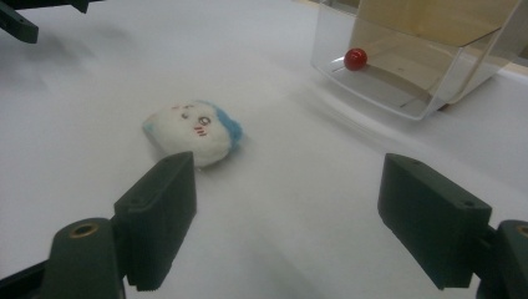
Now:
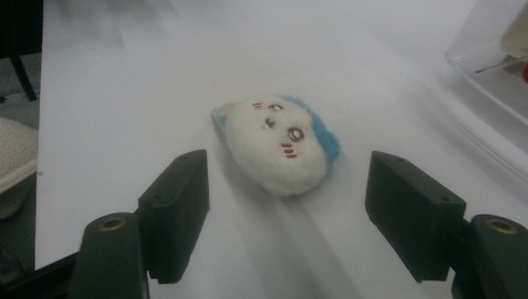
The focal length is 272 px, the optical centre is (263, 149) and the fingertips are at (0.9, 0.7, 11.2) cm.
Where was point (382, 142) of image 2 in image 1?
[279, 127]
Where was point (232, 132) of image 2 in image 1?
[158, 128]
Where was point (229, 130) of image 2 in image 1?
[156, 130]
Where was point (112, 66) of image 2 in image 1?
[42, 103]
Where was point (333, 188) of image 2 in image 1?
[243, 161]
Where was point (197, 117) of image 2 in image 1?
[129, 130]
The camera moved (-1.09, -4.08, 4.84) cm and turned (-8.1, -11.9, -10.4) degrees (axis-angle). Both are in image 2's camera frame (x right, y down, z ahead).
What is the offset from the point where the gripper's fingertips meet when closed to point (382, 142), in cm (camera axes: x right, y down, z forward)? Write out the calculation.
In image 1: (279, 127)
Lens distortion: small
Without the rotation = (279, 127) rotated by (8.1, 11.9, 10.4) degrees = (346, 95)
Parallax in y = 95 - 142 = -47 px
Pixels from centre = 95 - 149 = -54 px
Depth = (focal length * move down - pixels from centre * move ahead) / parallax = (272 * (-4.08) - (-54) * 4.84) / (-47) = (-1109.76 - (-261.36)) / (-47) = -848.4 / (-47) = 18.1 cm
Right of the camera = (x - centre x) * depth / focal length = (382 - 263) * 18.1 / 272 = 7.9 cm
Down from the camera = (y - centre y) * depth / focal length = (142 - 149) * 18.1 / 272 = -0.5 cm
From the fingertips = (right, down, depth) - fingertips = (7.9, -0.5, 18.1) - (0.9, 0.7, 11.2) = (7.0, -1.2, 6.9) cm
Is that point where the fingertips would close? no
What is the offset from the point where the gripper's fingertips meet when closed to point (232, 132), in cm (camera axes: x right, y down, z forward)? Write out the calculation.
In image 1: (158, 128)
Lens distortion: small
Without the rotation = (158, 128) rotated by (8.1, 11.9, 10.4) degrees = (226, 78)
Parallax in y = 78 - 132 = -54 px
Pixels from centre = 78 - 149 = -71 px
Depth = (focal length * move down - pixels from centre * move ahead) / parallax = (272 * (-4.08) - (-71) * 4.84) / (-54) = (-1109.76 - (-343.64)) / (-54) = -766.12 / (-54) = 14.2 cm
Right of the camera = (x - centre x) * depth / focal length = (232 - 263) * 14.2 / 272 = -1.6 cm
Down from the camera = (y - centre y) * depth / focal length = (132 - 149) * 14.2 / 272 = -0.9 cm
From the fingertips = (right, down, depth) - fingertips = (-1.6, -0.9, 14.2) - (0.9, 0.7, 11.2) = (-2.5, -1.6, 3.0) cm
Is that point where the fingertips would close? no
